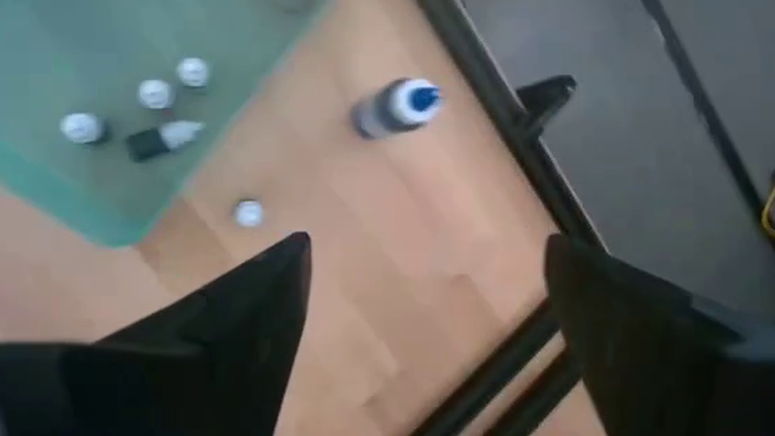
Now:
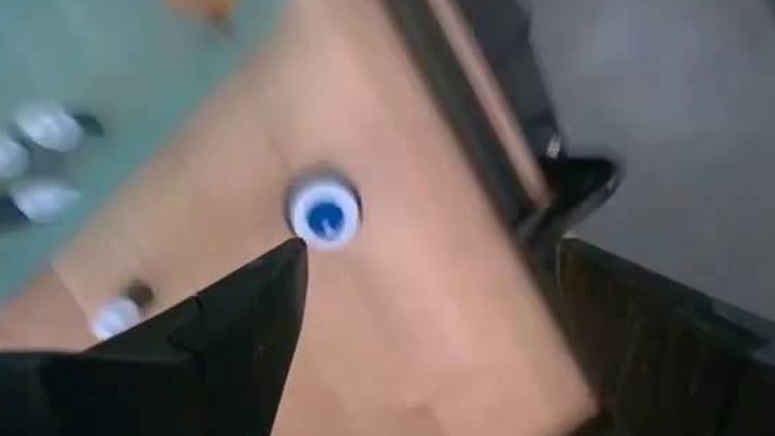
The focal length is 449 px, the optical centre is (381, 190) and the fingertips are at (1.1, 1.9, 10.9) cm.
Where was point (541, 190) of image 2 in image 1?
[523, 104]
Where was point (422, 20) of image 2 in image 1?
out of view
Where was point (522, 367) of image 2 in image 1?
[525, 237]
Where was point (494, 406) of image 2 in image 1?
[510, 269]
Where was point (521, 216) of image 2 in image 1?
[515, 119]
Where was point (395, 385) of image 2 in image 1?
[439, 258]
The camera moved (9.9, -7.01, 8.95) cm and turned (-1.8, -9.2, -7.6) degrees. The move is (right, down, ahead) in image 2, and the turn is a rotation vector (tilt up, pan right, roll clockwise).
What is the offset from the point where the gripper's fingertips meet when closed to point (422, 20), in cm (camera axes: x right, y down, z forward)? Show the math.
In image 1: out of view, so can't triangulate
Depth by eye ≈ 25.9 cm
Right of the camera = (x - centre x) × depth / focal length = (422 - 381) × 25.9 / 449 = 2.4 cm
Down from the camera = (y - centre y) × depth / focal length = (20 - 190) × 25.9 / 449 = -9.8 cm
From the fingertips = (right, down, depth) - fingertips = (2.4, -9.8, 25.9) - (1.1, 1.9, 10.9) = (1.3, -11.7, 15.0) cm
Between the fingers? no
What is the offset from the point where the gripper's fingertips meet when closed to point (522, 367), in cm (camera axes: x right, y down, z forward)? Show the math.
In image 1: (525, 237)
Lens distortion: small
Without the rotation = (525, 237) rotated by (1.8, 9.2, 7.6) degrees = (601, 250)
Disparity in y = 250 - 367 = -117 px
Pixels from centre = 250 - 190 = 60 px
Depth = (focal length × move down - pixels from centre × move ahead) / disparity = (449 × (-7.01) - 60 × 8.95) / (-117) = (-3147.49 - 537) / (-117) = -3684.49 / (-117) = 31.5 cm
Right of the camera ≈ 10.0 cm
Down from the camera ≈ 12.6 cm
From the fingertips = (right, down, depth) - fingertips = (10.0, 12.6, 31.5) - (1.1, 1.9, 10.9) = (8.9, 10.7, 20.6) cm
Between the fingers? no
